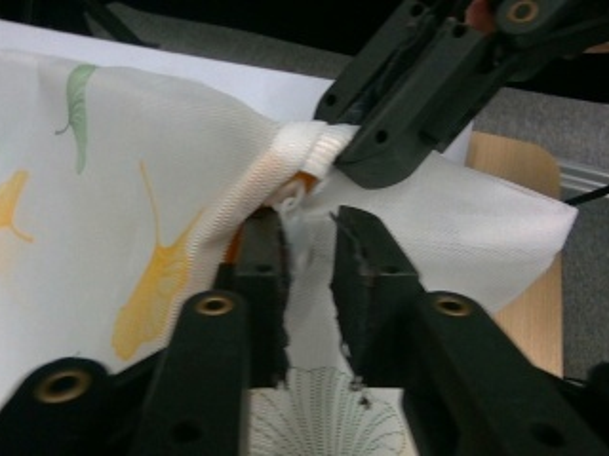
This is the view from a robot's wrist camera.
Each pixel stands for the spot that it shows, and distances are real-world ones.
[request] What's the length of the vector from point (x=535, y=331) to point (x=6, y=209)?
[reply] 0.318 m
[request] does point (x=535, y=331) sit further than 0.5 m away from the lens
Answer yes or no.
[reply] no
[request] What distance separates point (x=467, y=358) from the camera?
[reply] 0.062 m
